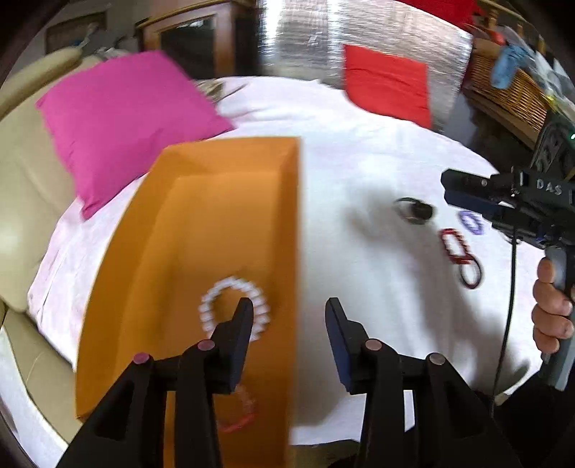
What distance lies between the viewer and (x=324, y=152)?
0.385m

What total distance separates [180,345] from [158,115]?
40.8 cm

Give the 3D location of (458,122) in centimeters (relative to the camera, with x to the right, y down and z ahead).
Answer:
(91.7, -67.0, 77.4)

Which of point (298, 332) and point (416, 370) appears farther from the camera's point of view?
point (298, 332)

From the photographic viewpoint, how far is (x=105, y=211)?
0.286 meters

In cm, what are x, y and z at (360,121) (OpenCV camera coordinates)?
(21.0, -36.4, 53.6)

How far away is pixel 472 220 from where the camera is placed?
0.961 ft

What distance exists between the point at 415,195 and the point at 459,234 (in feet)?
0.330

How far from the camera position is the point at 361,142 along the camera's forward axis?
16.92 inches

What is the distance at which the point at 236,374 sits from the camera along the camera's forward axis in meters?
0.072

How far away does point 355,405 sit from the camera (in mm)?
166

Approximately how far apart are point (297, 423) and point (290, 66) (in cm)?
118.7

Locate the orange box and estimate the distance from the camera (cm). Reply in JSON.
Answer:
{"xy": [144, 274], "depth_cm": 22.1}

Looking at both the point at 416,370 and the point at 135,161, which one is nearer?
the point at 416,370

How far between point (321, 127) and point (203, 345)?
53.6 centimetres

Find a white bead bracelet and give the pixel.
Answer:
(234,311)

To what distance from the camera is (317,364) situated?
18.2cm

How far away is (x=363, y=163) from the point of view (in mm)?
367

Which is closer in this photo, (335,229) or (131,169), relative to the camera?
(335,229)
